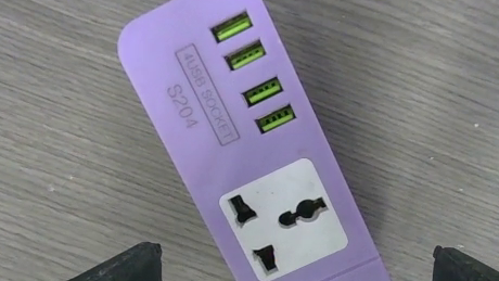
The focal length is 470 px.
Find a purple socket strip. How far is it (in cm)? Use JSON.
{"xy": [203, 56], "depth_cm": 14.6}
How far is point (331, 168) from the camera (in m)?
0.15
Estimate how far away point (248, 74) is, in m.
0.15
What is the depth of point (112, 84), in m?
0.18
